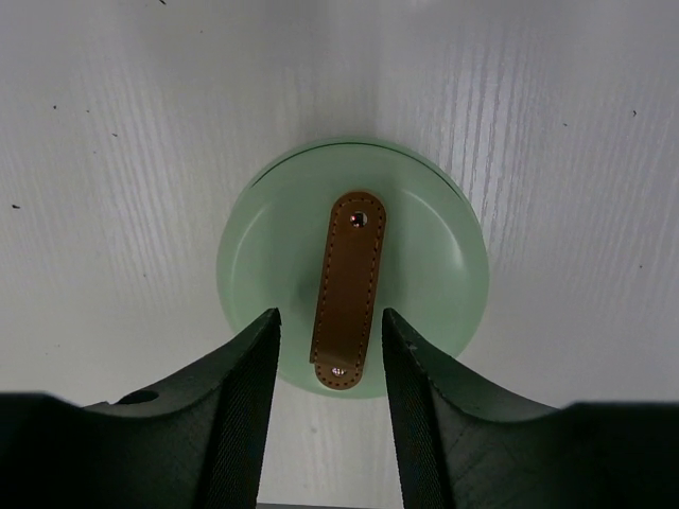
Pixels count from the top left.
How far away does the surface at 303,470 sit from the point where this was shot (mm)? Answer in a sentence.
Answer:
Looking through the camera, the surface at 303,470 is about 228 mm away.
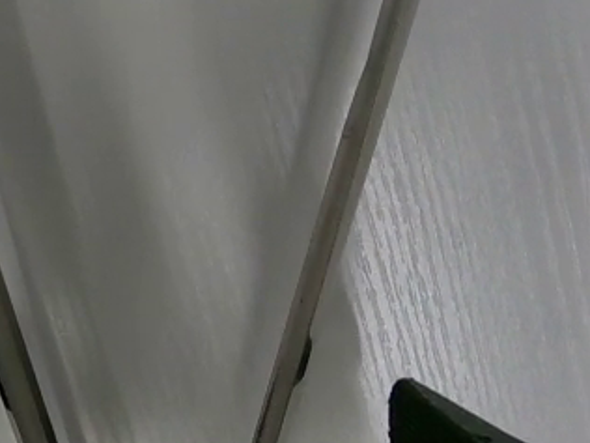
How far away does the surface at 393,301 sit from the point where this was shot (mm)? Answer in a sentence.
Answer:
Looking through the camera, the surface at 393,301 is about 166 mm away.
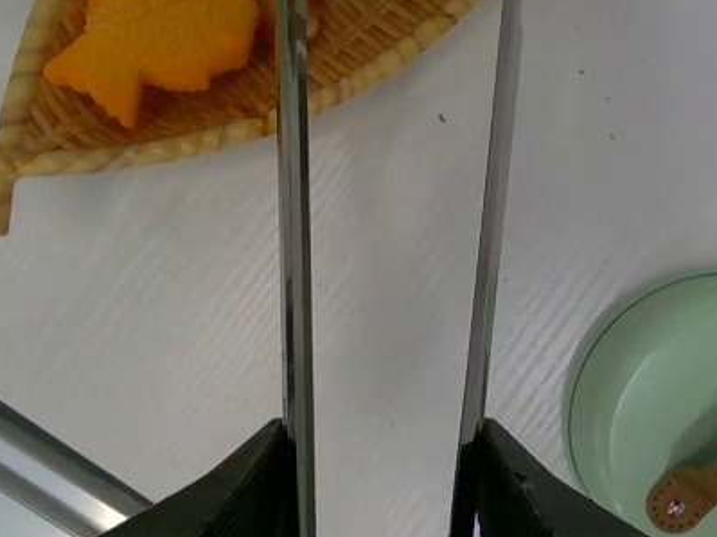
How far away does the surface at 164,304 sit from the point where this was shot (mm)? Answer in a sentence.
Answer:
Looking through the camera, the surface at 164,304 is about 260 mm away.
